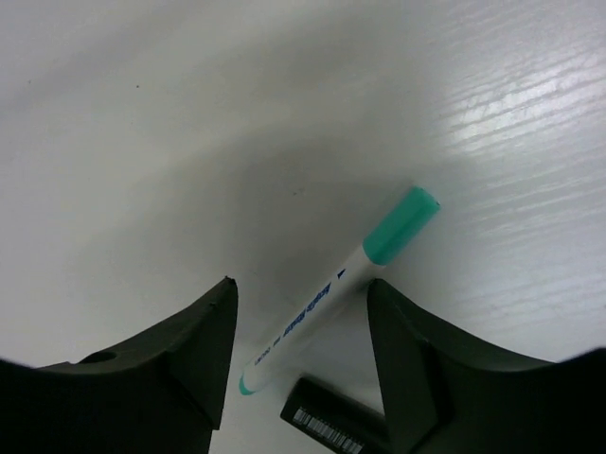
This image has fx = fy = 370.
Query: how much farther is point 201,219 compared to point 135,344
A. 4 centimeters
B. 14 centimeters
C. 8 centimeters
Result: C.
Query: Need depth of point 196,83 from the camera.
A. 7 centimeters
B. 28 centimeters
C. 14 centimeters
D. 56 centimeters
Result: C.
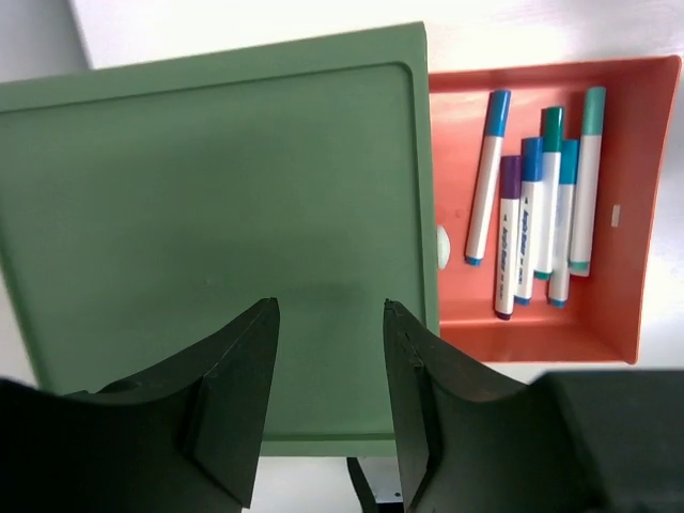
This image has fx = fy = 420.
Query: how much farther is point 545,351 compared to point 160,300
A. 9 centimeters
B. 6 centimeters
C. 4 centimeters
Result: A.
Query: Need depth of point 417,96 from the camera.
A. 26 centimeters
B. 10 centimeters
C. 16 centimeters
D. 42 centimeters
Result: C.
